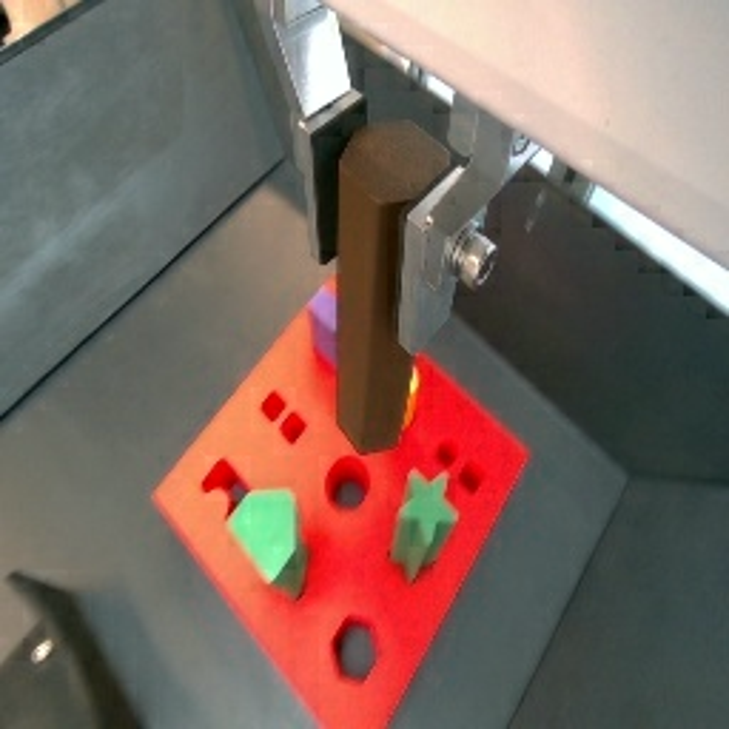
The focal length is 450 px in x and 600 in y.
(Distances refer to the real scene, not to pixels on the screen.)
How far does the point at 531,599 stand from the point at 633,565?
8.5 cm

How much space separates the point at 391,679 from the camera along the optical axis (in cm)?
32.2

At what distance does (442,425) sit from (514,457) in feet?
0.209

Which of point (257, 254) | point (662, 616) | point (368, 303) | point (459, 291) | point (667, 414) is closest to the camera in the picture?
point (368, 303)

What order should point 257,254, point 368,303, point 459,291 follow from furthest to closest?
1. point 257,254
2. point 459,291
3. point 368,303

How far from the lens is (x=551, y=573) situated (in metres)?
0.395

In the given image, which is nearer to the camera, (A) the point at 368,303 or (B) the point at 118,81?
(A) the point at 368,303

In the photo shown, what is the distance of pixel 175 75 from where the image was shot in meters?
0.515

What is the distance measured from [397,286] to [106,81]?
1.627 feet

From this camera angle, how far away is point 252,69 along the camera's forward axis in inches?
21.98

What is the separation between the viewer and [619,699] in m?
0.313

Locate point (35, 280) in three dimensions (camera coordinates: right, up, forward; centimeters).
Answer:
(-33.4, 6.5, 45.8)

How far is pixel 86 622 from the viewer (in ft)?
1.256

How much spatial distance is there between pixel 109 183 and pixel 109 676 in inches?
14.63

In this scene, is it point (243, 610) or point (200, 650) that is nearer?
point (243, 610)

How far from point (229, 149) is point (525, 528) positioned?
466 millimetres

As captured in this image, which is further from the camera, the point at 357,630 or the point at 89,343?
the point at 89,343

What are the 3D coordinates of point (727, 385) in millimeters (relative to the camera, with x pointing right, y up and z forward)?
(269, -12, 319)

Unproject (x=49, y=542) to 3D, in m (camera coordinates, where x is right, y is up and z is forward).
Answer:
(-0.285, -0.124, 0.409)

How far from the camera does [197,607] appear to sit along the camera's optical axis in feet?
1.272

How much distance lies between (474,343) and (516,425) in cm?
8.1

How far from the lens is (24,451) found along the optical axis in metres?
0.442

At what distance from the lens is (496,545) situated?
0.405 meters
